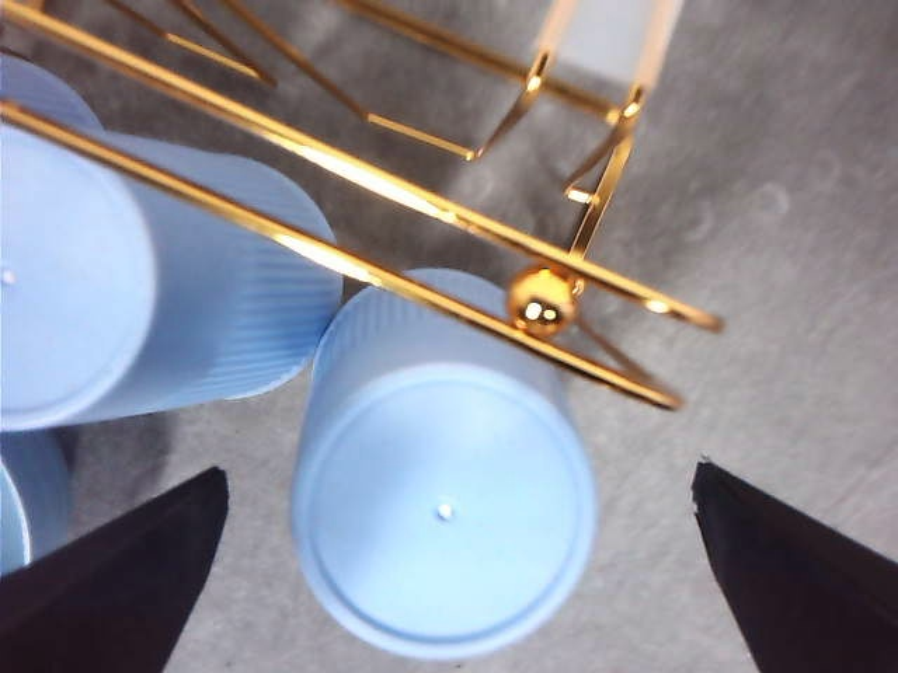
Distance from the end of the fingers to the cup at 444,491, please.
0.9 centimeters
